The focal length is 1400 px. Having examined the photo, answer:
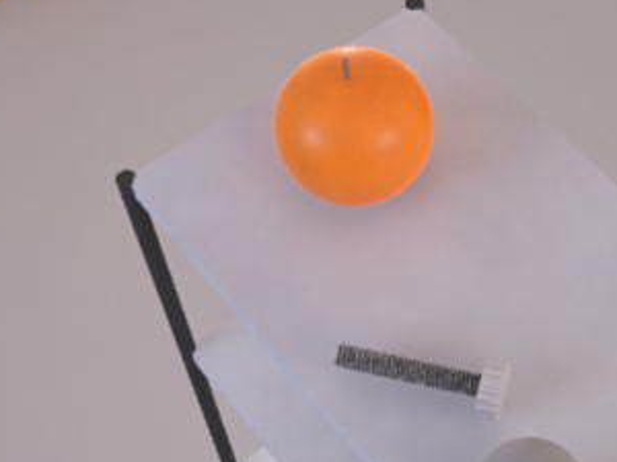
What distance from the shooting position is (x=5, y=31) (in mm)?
2381

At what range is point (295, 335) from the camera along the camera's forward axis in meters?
0.555

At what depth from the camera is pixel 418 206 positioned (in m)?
0.585

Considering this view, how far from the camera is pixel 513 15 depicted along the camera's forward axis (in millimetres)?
2289

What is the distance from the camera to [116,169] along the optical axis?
2.189m
